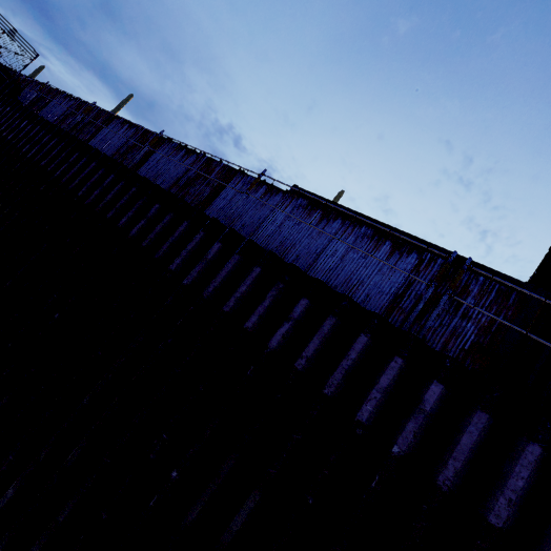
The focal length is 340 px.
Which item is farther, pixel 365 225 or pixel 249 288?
pixel 365 225

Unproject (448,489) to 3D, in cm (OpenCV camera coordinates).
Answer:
(178, 219, 346)

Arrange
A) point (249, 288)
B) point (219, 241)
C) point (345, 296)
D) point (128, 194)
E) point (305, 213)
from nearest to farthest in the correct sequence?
point (345, 296) → point (249, 288) → point (219, 241) → point (128, 194) → point (305, 213)

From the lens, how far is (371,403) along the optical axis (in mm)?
4031

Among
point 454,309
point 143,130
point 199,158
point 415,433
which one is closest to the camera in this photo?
point 415,433

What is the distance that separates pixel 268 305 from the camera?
16.7ft

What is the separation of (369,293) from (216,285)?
135 inches

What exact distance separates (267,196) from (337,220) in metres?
2.27

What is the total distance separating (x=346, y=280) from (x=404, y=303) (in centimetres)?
133

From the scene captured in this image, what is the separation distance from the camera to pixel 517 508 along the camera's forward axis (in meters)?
3.25

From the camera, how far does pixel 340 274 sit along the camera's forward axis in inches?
300

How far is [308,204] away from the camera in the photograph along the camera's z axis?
29.0ft

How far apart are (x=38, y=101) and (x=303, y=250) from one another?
18.8 m

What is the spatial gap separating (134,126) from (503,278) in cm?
1384

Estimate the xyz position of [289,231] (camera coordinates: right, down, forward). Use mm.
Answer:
(381, -1132, 8638)

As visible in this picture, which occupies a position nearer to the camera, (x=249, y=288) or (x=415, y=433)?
(x=415, y=433)

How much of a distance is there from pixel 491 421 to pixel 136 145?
13.8 meters

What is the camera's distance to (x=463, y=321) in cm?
634

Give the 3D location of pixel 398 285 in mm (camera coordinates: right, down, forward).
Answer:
(2611, 207, 7081)

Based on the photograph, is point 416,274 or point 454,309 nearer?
point 454,309

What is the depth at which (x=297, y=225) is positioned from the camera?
8.67 m

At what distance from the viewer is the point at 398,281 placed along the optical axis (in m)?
7.11

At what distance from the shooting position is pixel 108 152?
1338 centimetres
